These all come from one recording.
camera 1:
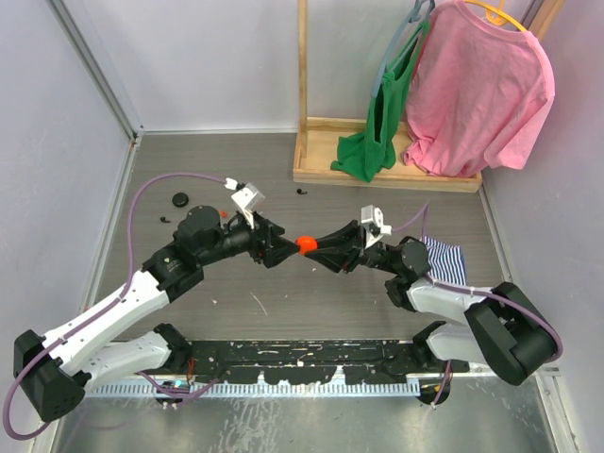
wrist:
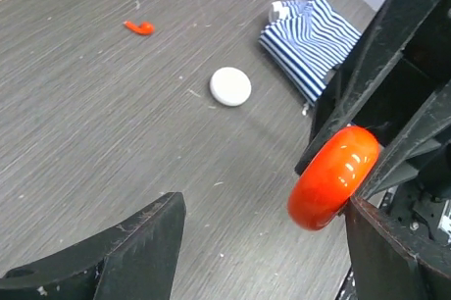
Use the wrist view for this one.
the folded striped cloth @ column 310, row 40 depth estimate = 55 cm.
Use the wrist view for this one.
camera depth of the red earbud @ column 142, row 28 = 45 cm.
